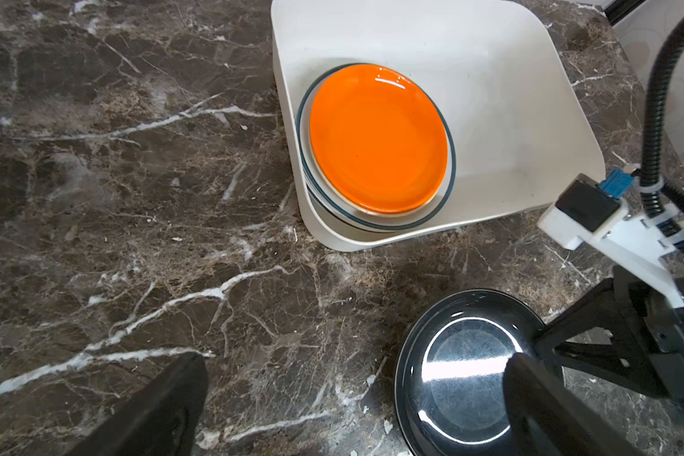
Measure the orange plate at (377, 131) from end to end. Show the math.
True size ≈ 14.9 cm
Edges: (340, 70), (416, 207)
Size in pixels = sqrt((416 - 340)^2 + (207 - 70)^2) = 157 px
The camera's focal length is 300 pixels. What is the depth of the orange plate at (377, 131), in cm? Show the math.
Depth = focal length * true size / size in pixels = 300 * 14.9 / 157 = 28.5 cm
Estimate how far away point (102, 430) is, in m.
0.064
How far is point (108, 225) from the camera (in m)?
0.255
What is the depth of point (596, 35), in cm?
59.4
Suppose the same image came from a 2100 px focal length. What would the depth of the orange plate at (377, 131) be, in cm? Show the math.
Depth = focal length * true size / size in pixels = 2100 * 14.9 / 157 = 199.3 cm
